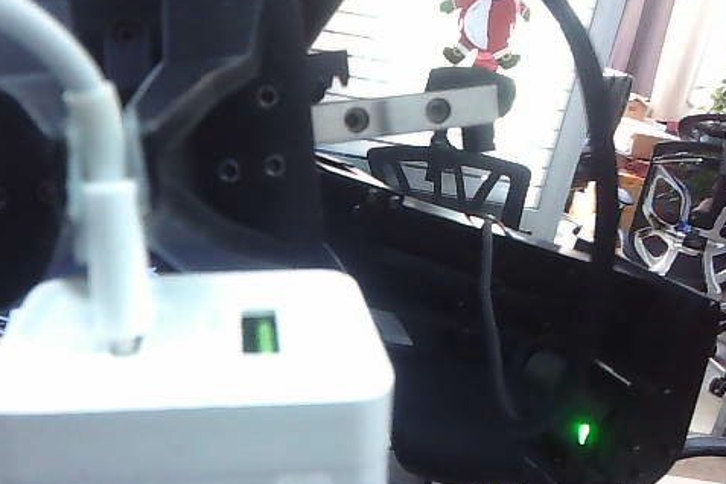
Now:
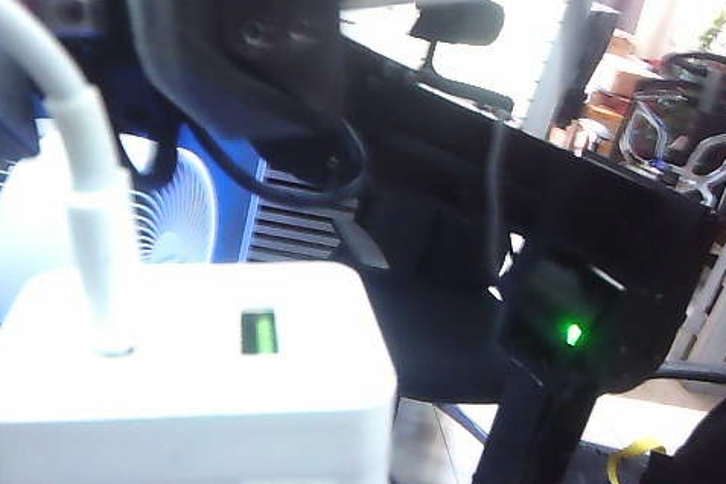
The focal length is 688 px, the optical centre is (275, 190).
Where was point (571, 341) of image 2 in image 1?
[582, 441]
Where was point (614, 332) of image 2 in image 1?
[625, 431]
